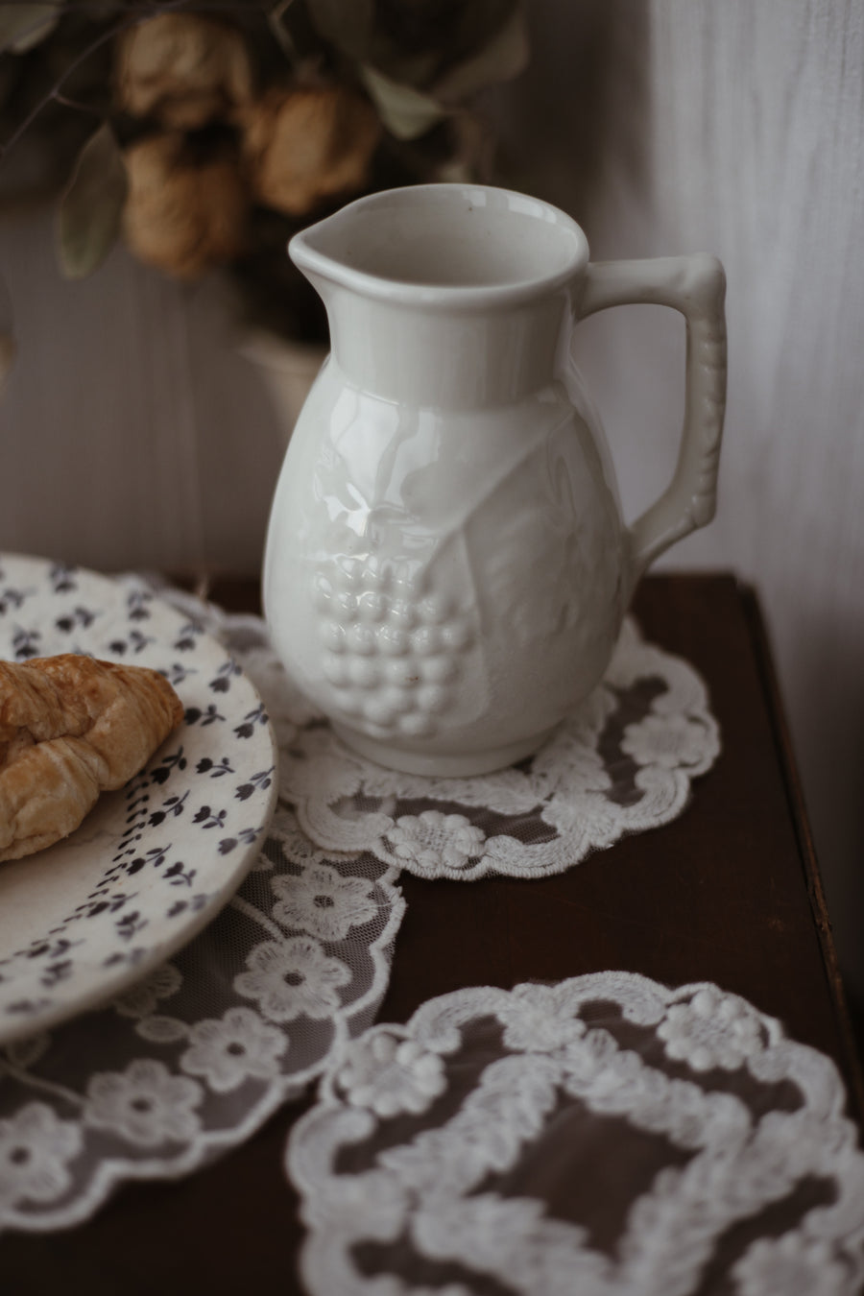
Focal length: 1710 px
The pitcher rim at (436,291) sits 18.8 inches from the camera.
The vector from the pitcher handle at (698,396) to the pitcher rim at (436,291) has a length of 4.3 inches.
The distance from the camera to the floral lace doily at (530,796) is 22.1 inches.
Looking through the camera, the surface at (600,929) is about 20.5 inches away.
